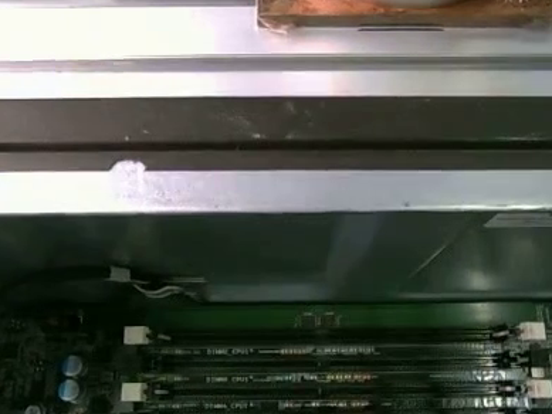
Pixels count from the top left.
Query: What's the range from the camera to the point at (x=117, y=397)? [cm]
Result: Approx. 21.4 cm.
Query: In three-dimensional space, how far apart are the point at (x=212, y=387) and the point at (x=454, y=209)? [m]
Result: Approx. 0.158 m.
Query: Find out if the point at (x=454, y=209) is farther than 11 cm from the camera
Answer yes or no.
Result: No.
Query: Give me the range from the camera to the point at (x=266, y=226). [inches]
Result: Approx. 5.5 in.
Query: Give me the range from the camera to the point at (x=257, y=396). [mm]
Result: Approx. 215 mm.
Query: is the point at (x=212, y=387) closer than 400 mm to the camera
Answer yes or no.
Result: Yes.
